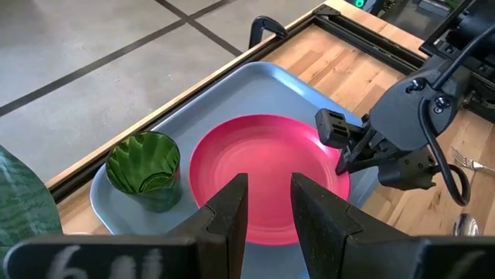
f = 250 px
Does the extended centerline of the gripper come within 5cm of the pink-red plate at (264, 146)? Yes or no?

no

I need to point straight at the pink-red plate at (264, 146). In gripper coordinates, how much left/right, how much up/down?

1.6cm to the right and 11.0cm down

